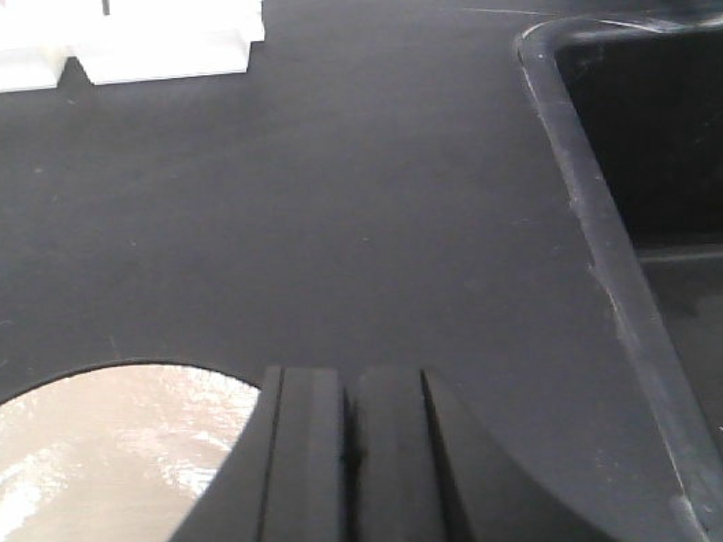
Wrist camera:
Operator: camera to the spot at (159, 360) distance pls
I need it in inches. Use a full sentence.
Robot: Along the camera's viewing axis, the spot at (159, 360) is 14.9 in out.
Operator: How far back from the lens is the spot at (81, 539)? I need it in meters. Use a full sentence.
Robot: The spot at (81, 539) lies at roughly 0.285 m from the camera.
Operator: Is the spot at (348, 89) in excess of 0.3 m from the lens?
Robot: yes
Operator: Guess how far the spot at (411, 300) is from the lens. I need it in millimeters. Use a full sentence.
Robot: In camera coordinates, the spot at (411, 300) has a depth of 391 mm.
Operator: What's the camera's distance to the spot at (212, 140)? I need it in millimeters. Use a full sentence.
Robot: Along the camera's viewing axis, the spot at (212, 140) is 496 mm out.
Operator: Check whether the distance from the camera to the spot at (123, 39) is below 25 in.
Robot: yes
